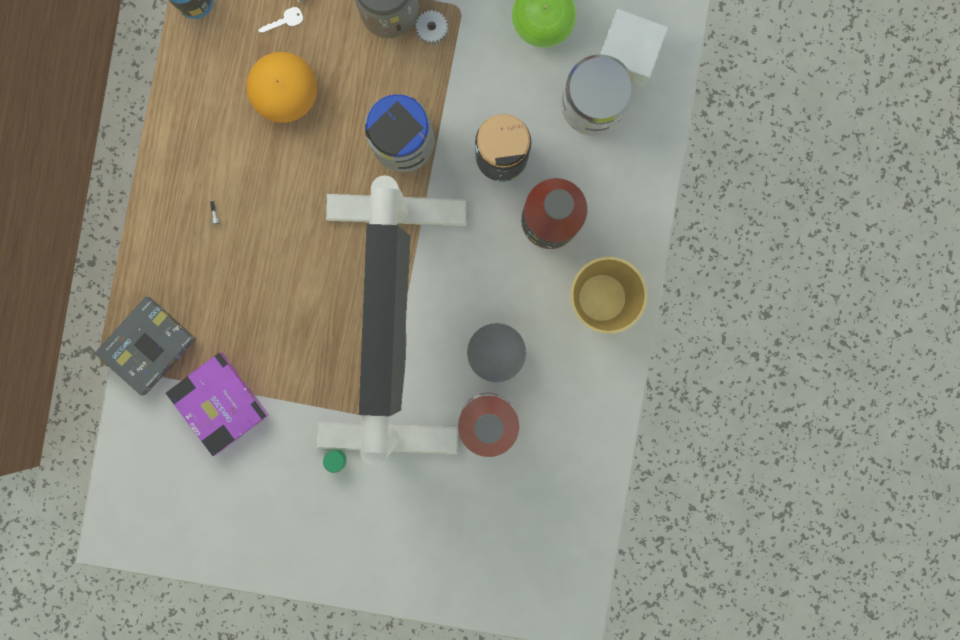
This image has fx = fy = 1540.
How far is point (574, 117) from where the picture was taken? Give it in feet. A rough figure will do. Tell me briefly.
Roughly 6 feet from the viewpoint.
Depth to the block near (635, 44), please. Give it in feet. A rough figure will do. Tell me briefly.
Approximately 6 feet.
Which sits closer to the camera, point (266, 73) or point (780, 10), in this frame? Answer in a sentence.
Point (266, 73) is in front.
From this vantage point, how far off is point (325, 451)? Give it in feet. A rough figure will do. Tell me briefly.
6 feet.
